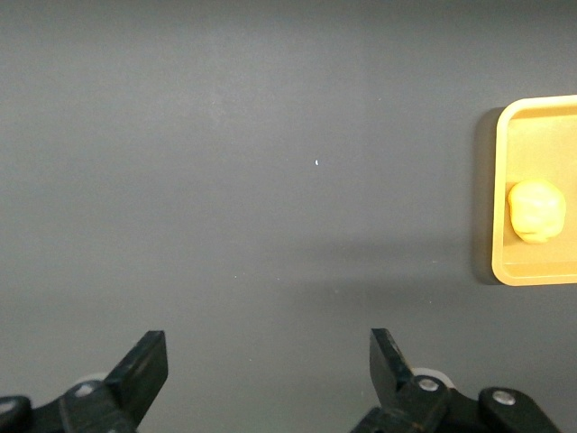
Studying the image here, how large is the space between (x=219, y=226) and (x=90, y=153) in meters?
0.220

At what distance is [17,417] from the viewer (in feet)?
0.309

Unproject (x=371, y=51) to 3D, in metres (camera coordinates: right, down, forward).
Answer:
(0.111, -0.232, 0.479)

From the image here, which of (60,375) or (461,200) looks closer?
(461,200)

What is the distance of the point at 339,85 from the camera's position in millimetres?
488

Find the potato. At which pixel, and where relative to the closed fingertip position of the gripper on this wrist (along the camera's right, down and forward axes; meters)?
[536,211], offset (0.340, -0.074, 0.301)

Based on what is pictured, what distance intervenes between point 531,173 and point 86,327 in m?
0.725

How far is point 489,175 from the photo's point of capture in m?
0.502

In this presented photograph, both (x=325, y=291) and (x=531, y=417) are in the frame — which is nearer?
(x=531, y=417)

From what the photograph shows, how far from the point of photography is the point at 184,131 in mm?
506

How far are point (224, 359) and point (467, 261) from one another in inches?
16.18

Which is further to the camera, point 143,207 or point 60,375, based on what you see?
point 60,375

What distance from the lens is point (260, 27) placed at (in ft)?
1.571

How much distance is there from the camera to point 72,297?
557mm

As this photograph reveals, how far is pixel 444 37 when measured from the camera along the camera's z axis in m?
0.473

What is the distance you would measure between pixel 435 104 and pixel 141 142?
0.426 m

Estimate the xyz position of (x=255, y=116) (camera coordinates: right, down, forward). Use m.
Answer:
(-0.051, -0.148, 0.499)

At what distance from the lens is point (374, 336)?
0.472 ft
